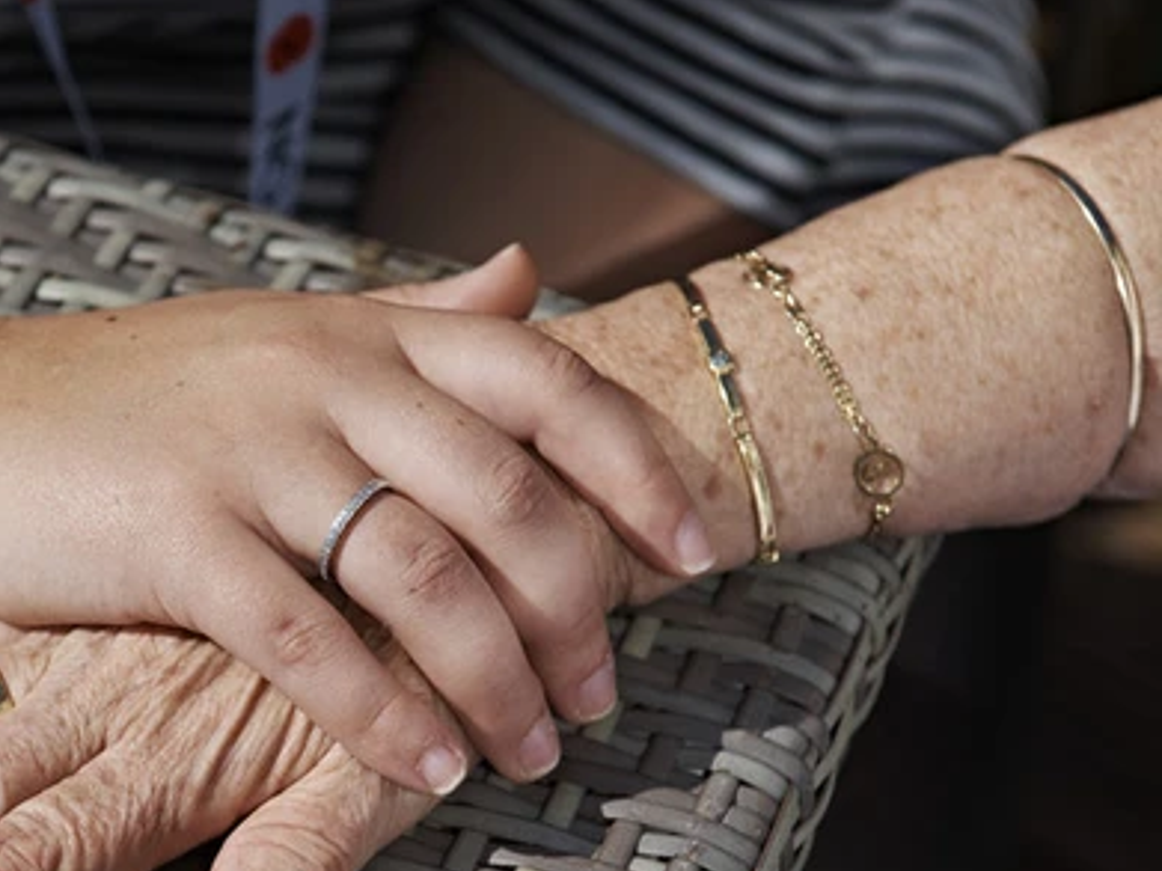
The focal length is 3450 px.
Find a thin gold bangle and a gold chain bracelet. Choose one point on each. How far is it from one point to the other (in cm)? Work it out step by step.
Thin gold bangle: at (1118, 289), depth ≈ 66.9 cm
Gold chain bracelet: at (875, 453), depth ≈ 66.5 cm
Difference across the image ≈ 5.7 cm
Depth difference = 66.9 - 66.5 = 0.4 cm
Distance = √(difference across the image² + depth difference²) = √(5.7² + 0.4²) = 5.7 cm
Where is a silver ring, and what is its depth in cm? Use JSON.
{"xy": [346, 524], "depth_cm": 62.5}
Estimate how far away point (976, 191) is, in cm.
67.8
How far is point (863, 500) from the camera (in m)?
0.67
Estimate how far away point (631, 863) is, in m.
0.61
